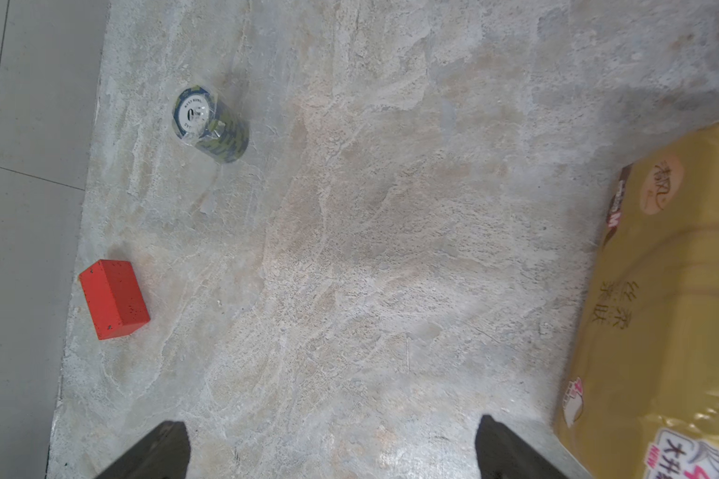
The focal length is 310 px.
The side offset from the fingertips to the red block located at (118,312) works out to 17.5cm left.
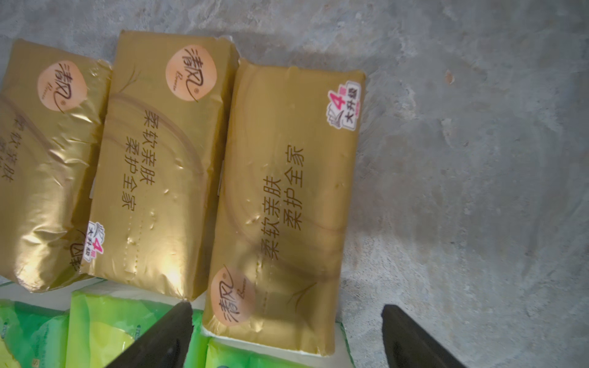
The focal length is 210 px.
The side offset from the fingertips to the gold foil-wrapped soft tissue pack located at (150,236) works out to 8.4cm left.
